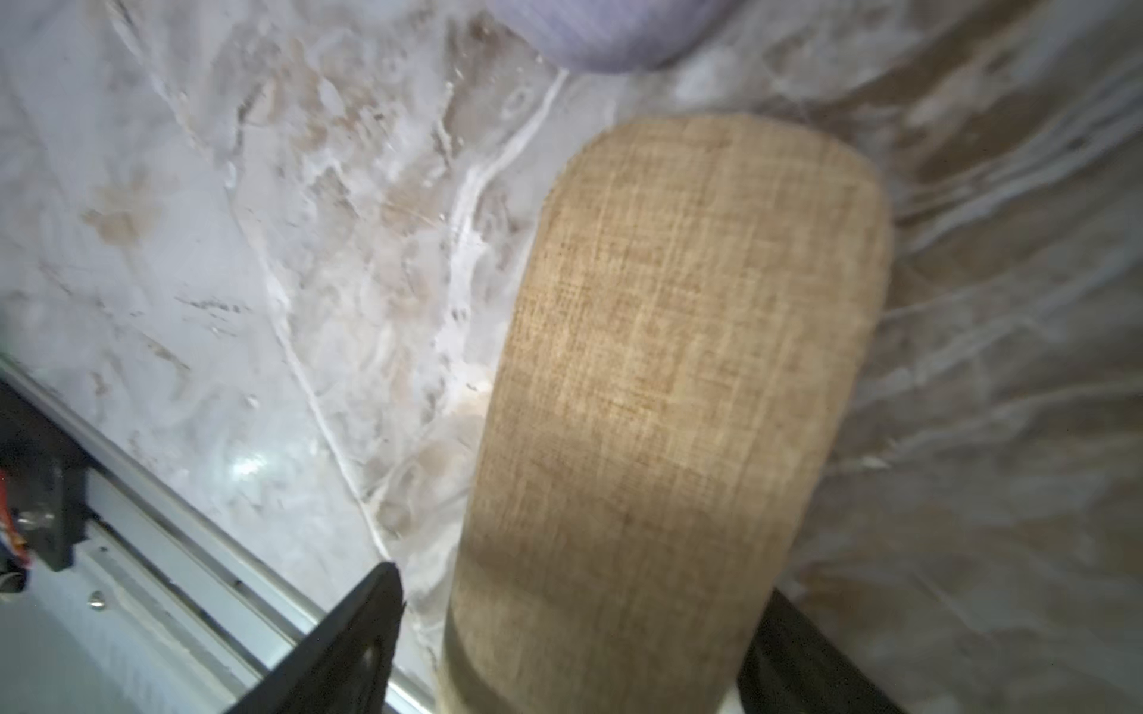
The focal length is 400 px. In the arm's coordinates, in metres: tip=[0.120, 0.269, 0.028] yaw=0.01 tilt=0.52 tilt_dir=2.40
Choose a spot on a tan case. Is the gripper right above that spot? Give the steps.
Tan case: at (680, 370)
Spot straight below the gripper: (588, 546)
Error right in the picture: about 0.027 m
Error up in the picture: about 0.052 m
Picture right, in the arm's axes = (cos(yaw), sin(yaw)) = (cos(0.01), sin(0.01)) = (1.000, 0.010)
Picture up, in the arm's axes = (-sin(yaw), cos(yaw)) = (-0.010, 1.000)
Move = error right * picture right + error up * picture up = 0.027 * (1.000, 0.010) + 0.052 * (-0.010, 1.000) = (0.026, 0.052) m
Goal = tip + move = (0.120, 0.269) + (0.026, 0.052) = (0.146, 0.321) m
Length of the move = sqrt(0.026^2 + 0.052^2) = 0.058 m
Lined up (within 0.02 m)? 0.058 >= 0.02, so no
